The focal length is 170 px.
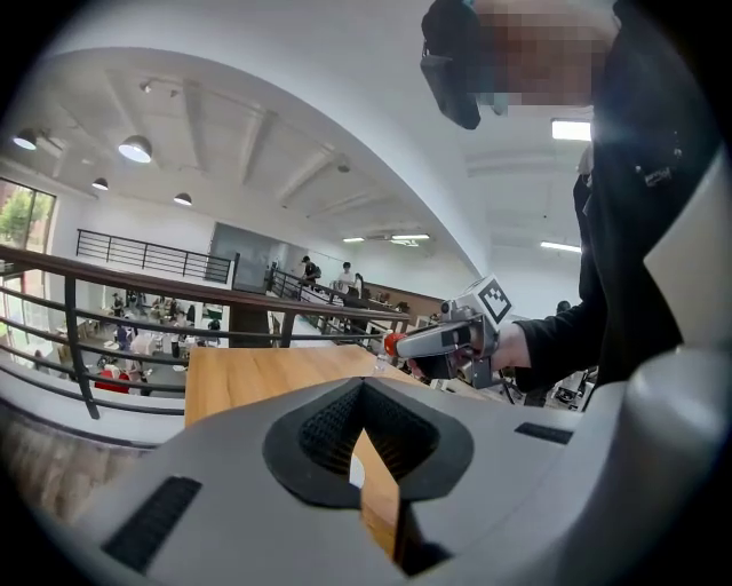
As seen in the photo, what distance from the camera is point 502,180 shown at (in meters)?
1.390

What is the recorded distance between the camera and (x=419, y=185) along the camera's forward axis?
1.072m

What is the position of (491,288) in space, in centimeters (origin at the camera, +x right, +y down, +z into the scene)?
(20.1, -1.4, 24.1)

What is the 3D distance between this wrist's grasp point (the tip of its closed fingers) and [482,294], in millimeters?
221

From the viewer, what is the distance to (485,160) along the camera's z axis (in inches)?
48.66

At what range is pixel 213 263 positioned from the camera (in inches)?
132.05

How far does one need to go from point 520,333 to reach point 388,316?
1.038m

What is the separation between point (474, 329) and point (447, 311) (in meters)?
0.057

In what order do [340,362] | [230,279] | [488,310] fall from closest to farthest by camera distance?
[488,310] → [340,362] → [230,279]

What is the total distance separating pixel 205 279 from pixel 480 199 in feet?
18.473

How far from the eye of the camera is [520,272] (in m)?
2.307

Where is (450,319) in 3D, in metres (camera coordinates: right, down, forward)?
(0.139, 0.036, 0.266)

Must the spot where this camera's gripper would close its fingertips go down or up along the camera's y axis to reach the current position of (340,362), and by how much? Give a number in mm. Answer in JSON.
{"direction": "down", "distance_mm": 263}

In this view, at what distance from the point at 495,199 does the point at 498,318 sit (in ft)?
7.939

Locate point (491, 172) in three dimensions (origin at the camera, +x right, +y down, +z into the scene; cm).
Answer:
(127.5, -127.2, 129.5)

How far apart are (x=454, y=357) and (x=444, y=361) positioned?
0.017 metres

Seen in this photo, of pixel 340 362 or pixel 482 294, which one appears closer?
pixel 482 294

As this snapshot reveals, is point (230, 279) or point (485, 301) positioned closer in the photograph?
point (485, 301)

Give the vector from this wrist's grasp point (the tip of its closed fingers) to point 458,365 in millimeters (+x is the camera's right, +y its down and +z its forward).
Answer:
(140, 55, 137)

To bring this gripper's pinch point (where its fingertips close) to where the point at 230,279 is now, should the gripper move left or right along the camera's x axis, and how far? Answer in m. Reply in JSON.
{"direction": "left", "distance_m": 3.061}

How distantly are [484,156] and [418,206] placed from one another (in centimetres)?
104.1

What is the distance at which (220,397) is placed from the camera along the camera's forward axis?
361 millimetres

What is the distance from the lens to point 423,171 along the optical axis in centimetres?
107.5

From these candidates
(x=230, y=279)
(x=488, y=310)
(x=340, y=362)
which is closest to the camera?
(x=488, y=310)

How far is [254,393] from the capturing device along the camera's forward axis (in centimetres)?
44.2

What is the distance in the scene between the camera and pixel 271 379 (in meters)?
0.537
